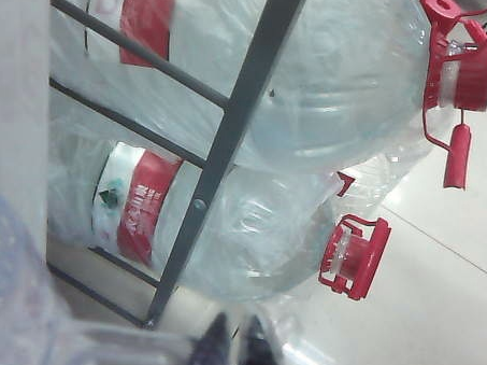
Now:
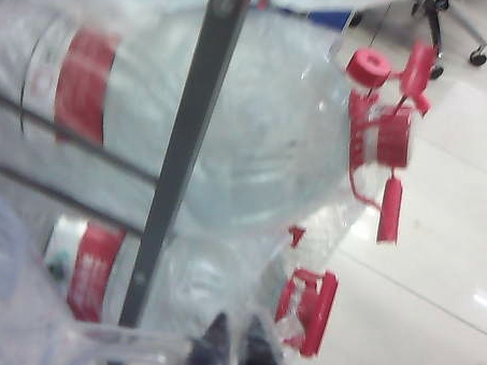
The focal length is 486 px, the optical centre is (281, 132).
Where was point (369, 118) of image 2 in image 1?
[449, 55]
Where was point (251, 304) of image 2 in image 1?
[300, 245]
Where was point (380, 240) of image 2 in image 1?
[447, 186]
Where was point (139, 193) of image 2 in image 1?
[201, 118]
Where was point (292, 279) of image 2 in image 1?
[340, 225]
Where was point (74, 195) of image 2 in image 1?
[136, 119]
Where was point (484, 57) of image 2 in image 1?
out of view
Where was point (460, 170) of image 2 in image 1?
out of view
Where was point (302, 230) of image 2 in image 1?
[352, 179]
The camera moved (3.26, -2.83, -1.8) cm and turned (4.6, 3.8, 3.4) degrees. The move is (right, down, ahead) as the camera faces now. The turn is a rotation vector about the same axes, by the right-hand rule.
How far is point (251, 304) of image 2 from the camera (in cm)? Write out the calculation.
Same point in image 1: (300, 245)
Lens distortion: small
Without the rotation = (300, 245) rotated by (-4.6, -3.8, -3.4) degrees = (276, 286)
Disparity in x = 276 - 251 = 25 px
Pixels from centre = 276 - 281 = -5 px
Depth = (focal length * move right - pixels from centre * move ahead) / disparity = (486 * 3.26 - (-5) * (-1.8)) / 25 = (1584.36 - 9) / 25 = 1575.36 / 25 = 63.0 cm
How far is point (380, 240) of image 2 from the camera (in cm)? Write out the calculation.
Same point in image 1: (447, 186)
Lens distortion: small
Without the rotation = (447, 186) rotated by (-4.6, -3.8, -3.4) degrees = (417, 215)
Disparity in x = 417 - 380 = 37 px
Pixels from centre = 417 - 281 = 136 px
Depth = (focal length * move right - pixels from centre * move ahead) / disparity = (486 * 3.26 - 136 * (-1.8)) / 37 = (1584.36 - (-244.8)) / 37 = 1829.16 / 37 = 49.4 cm
